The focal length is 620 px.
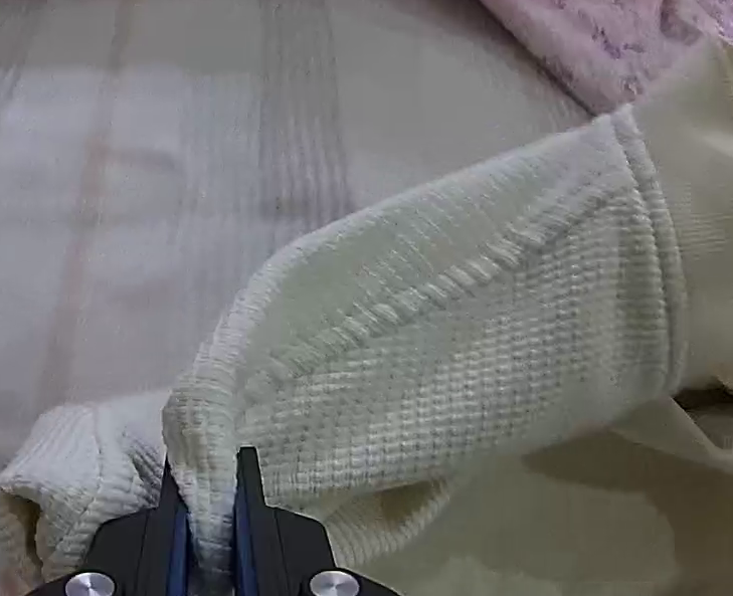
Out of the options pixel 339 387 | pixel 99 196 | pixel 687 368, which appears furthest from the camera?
pixel 99 196

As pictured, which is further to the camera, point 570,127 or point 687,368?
point 570,127

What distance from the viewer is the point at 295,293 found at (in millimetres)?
137

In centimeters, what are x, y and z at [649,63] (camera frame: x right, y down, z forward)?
(23.4, -17.9, 42.8)

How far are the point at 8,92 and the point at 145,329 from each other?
0.20 metres

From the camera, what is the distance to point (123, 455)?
0.378ft

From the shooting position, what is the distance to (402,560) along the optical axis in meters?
0.24

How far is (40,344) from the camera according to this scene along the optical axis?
252 mm

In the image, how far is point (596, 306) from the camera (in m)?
0.15

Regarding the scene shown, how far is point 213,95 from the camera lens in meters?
0.35

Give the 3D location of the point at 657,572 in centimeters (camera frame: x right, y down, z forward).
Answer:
(15.7, 13.4, 26.8)

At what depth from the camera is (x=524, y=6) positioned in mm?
422

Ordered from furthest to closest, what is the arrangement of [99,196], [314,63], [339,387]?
[314,63]
[99,196]
[339,387]

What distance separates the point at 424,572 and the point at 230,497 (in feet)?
0.54

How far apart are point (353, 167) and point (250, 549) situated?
28.1 cm

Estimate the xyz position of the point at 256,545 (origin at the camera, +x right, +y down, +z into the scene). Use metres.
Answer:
(-0.015, 0.038, 0.087)

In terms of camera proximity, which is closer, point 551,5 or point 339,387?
point 339,387

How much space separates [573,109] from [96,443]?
0.41 m

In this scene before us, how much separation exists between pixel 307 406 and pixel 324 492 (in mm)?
19

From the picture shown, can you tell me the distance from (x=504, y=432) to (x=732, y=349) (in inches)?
3.29

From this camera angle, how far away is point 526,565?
25.5 cm

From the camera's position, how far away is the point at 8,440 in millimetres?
225
